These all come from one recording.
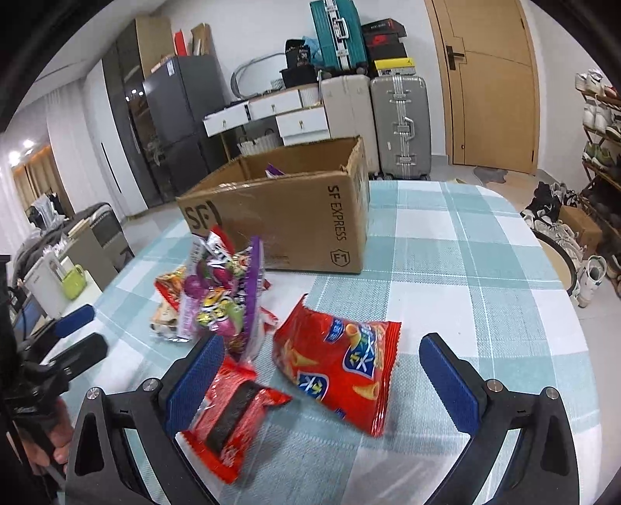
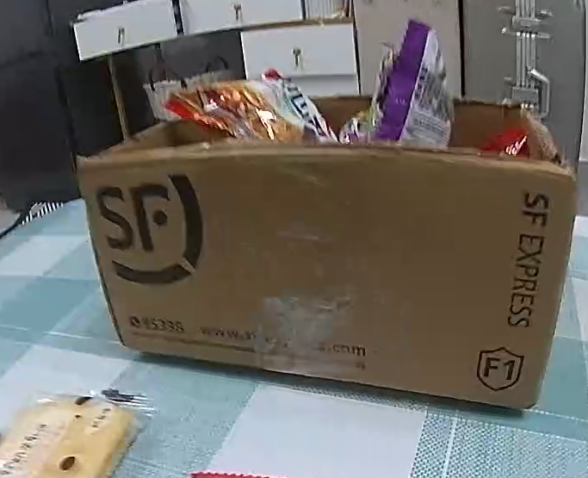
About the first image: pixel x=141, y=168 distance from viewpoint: 88.5 in.
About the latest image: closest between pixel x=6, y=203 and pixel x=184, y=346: Pixel x=184, y=346.
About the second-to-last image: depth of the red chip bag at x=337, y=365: 5.5 in.
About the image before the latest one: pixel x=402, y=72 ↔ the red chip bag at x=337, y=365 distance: 73.3 in.
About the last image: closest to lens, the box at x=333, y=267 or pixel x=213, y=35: The box at x=333, y=267.
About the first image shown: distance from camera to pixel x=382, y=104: 50.7 in.
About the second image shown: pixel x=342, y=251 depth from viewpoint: 8.3 in.
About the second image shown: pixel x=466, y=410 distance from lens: 8.8 in.
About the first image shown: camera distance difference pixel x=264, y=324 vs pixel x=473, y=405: 6.2 in.
